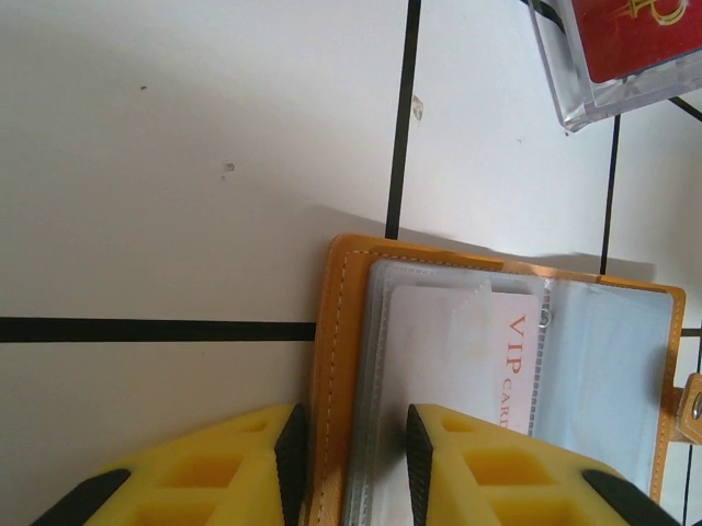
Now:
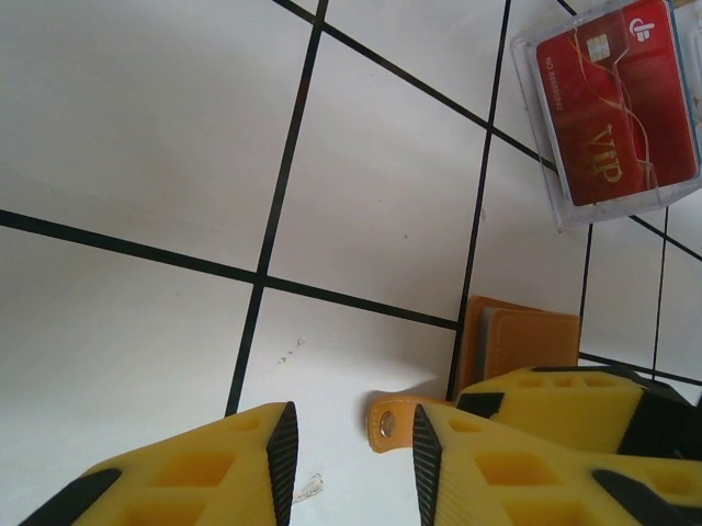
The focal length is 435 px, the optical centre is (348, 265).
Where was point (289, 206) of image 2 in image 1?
out of view
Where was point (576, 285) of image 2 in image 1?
[594, 221]
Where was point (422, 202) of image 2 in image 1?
[271, 86]
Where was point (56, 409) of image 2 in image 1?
out of view
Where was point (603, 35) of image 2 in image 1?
out of view
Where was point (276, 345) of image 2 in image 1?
out of view
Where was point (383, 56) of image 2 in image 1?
out of view
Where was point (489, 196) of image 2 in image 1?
[430, 71]
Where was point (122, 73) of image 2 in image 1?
out of view
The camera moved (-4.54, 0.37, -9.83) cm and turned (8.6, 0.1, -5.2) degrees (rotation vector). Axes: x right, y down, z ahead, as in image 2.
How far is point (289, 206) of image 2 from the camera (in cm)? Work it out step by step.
In image 1: out of view, so can't triangulate
Estimated depth: about 15.6 cm
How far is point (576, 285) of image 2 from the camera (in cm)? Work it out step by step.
In image 1: (594, 221)
Lens distortion: small
Without the rotation = (594, 221) rotated by (-8.6, -0.1, 5.2) degrees = (593, 309)
Shift in y = 309 - 285 = 24 px
Pixels from centre = 309 - 265 = 44 px
Depth = (focal length * move down - pixels from centre * move ahead) / shift = (435 * 0.37 - 44 * (-9.83)) / 24 = (160.95 - (-432.52)) / 24 = 593.47 / 24 = 24.7 cm
